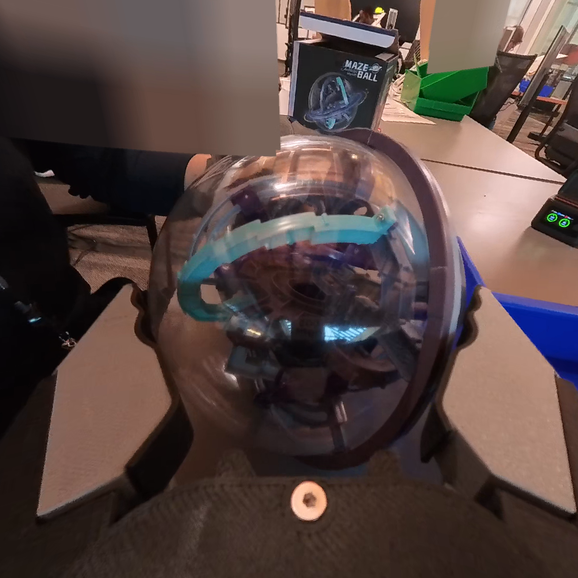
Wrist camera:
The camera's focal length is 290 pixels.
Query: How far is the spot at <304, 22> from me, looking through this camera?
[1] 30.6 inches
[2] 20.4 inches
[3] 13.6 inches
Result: [2] 20.4 inches
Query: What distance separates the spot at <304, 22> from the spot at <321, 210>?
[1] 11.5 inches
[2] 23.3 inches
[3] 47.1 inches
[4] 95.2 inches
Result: [2] 23.3 inches
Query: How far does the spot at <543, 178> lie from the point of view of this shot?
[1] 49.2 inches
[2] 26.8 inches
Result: [2] 26.8 inches
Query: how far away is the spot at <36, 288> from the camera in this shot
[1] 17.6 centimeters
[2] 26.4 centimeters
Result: [2] 26.4 centimeters
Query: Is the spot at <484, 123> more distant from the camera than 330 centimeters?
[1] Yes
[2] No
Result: [2] No
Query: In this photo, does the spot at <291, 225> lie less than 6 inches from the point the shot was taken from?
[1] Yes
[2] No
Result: [1] Yes
